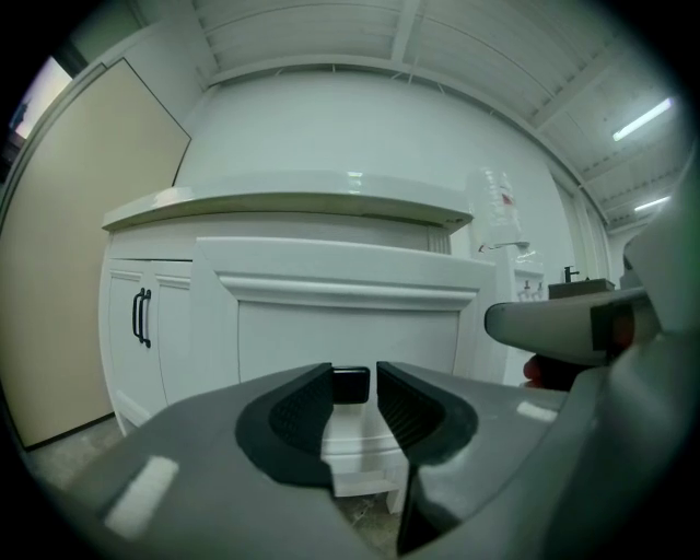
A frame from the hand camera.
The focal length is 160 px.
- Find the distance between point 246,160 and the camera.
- Looks like 72.5cm.
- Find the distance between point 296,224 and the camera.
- Looks like 25.2cm.
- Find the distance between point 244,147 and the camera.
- Looks like 73.3cm.
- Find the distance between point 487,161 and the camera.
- Looks like 85.5cm.
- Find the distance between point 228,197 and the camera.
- Looks like 20.6cm.
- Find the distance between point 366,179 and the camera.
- Looks like 21.8cm.
